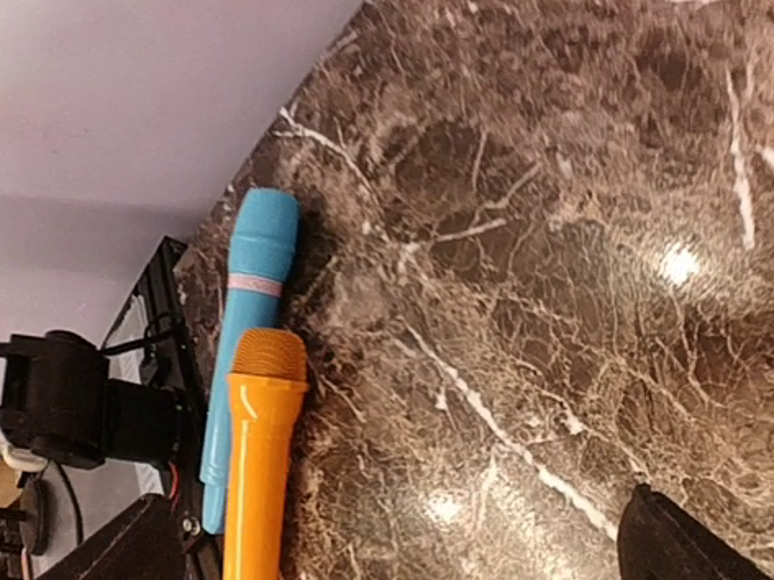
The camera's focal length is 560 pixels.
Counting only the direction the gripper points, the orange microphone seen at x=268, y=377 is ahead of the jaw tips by 17.6 cm.
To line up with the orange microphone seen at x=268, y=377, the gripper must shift left.
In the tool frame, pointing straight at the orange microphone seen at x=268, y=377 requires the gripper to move down.
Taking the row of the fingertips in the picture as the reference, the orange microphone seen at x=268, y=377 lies above it.
